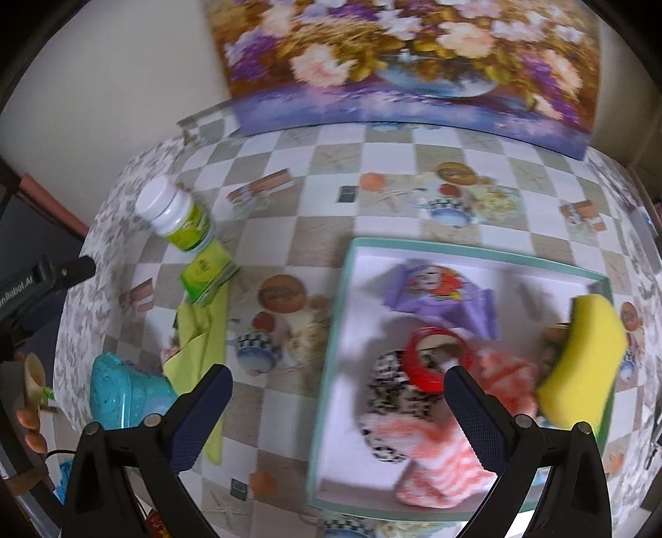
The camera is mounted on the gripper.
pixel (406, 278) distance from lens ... 0.207 metres
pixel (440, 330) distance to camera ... 0.189 metres
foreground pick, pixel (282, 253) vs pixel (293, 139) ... Pixel (282, 253)
